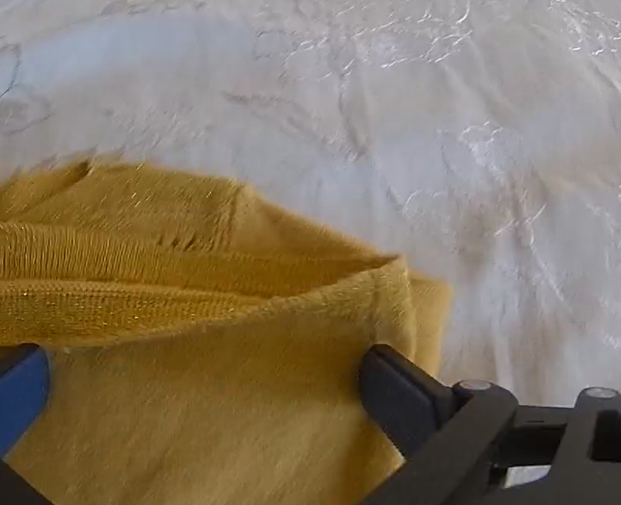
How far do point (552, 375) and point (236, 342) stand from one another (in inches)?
3.79

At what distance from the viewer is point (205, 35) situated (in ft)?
0.72

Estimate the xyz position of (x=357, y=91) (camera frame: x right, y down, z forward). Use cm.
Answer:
(1.9, -5.9, 20.9)

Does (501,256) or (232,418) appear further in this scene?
(501,256)

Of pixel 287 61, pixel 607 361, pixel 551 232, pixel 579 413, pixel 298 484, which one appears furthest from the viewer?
pixel 287 61

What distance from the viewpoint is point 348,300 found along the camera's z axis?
0.15 m

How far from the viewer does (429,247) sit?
179 millimetres

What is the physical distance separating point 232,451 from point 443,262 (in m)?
0.09

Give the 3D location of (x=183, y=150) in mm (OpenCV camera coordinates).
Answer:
(-42, -34, 188)

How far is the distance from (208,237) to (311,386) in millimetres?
53

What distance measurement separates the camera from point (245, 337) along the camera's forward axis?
0.15 meters

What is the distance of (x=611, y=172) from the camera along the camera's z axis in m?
0.20

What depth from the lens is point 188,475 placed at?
0.452 feet

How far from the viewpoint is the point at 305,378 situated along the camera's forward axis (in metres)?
0.15

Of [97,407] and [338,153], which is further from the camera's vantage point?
[338,153]

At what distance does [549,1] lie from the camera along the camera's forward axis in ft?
0.84

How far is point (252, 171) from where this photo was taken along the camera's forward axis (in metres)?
0.19

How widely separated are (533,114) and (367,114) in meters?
0.07

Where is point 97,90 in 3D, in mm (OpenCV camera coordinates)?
(-79, -61, 200)

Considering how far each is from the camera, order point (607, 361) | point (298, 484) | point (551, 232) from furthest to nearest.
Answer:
point (551, 232)
point (607, 361)
point (298, 484)

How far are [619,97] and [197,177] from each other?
0.18 m

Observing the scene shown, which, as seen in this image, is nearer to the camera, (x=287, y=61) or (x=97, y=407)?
(x=97, y=407)

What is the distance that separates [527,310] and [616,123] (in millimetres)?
101
